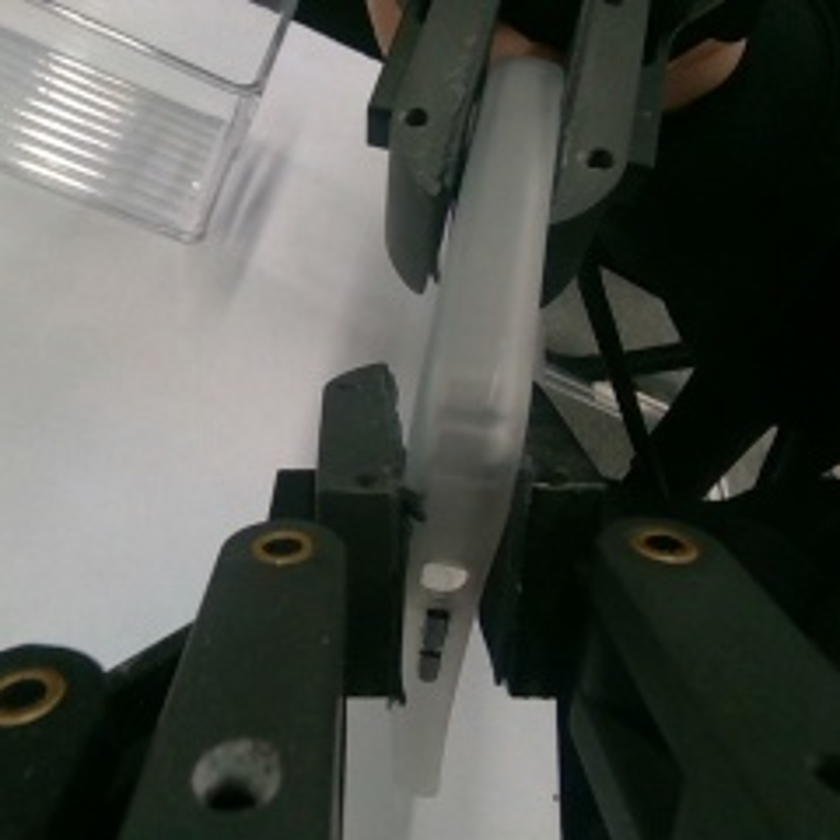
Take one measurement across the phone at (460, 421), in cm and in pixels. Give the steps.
Actual span ≈ 1.1 cm
Edge pixels: (416, 413), (522, 432)
Span in pixels = sqrt((522 - 416)^2 + (432 - 413)^2) = 108 px
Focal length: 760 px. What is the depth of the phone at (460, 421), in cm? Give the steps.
Depth = focal length * actual span / span in pixels = 760 * 1.1 / 108 = 7.7 cm
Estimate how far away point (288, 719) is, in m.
0.052
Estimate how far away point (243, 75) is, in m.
0.401
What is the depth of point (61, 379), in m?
0.251
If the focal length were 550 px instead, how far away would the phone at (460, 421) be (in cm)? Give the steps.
Depth = focal length * actual span / span in pixels = 550 * 1.1 / 108 = 5.6 cm
